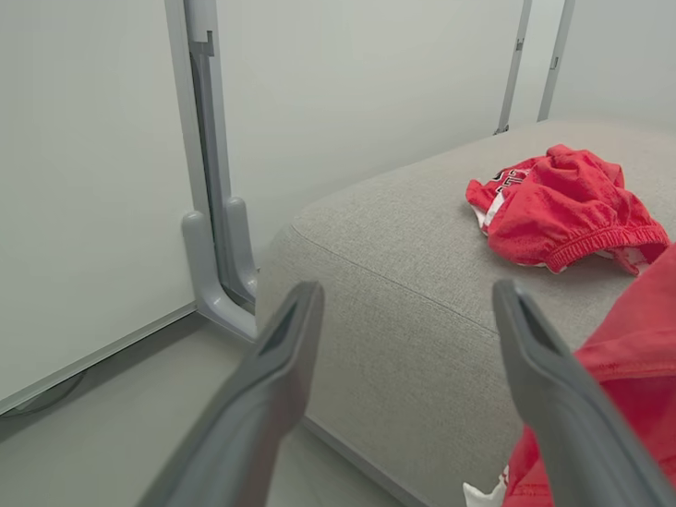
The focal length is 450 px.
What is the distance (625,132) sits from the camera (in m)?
0.873

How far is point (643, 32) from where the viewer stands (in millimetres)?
1081

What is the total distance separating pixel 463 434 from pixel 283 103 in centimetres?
64.1

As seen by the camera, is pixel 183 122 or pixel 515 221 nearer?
pixel 515 221

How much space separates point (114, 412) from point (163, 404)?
68 millimetres

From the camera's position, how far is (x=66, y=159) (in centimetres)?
60.9

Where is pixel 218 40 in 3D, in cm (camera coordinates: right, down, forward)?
(-17.0, -31.1, 69.6)

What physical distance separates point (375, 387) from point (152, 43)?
1.726 ft

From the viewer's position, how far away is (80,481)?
62.9 cm

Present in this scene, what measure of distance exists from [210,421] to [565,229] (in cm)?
34.4

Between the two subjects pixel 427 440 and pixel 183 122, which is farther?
pixel 183 122

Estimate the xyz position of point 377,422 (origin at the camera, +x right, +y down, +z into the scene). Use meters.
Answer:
(0.041, 0.174, 0.459)

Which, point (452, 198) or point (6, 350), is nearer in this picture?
point (452, 198)

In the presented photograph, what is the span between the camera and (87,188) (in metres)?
0.639

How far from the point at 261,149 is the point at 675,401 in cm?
76.2

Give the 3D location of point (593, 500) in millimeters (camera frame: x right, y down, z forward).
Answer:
(31, 30, 49)

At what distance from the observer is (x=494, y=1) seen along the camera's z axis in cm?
115.8

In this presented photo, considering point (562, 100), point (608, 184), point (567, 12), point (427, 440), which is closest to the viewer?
point (608, 184)

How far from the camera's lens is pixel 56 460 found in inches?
25.89

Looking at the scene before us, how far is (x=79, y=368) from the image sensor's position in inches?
28.36

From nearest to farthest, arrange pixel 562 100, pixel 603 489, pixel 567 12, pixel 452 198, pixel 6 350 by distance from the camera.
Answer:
1. pixel 603 489
2. pixel 452 198
3. pixel 6 350
4. pixel 567 12
5. pixel 562 100

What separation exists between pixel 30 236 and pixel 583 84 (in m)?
1.350

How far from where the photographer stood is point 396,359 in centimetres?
41.4
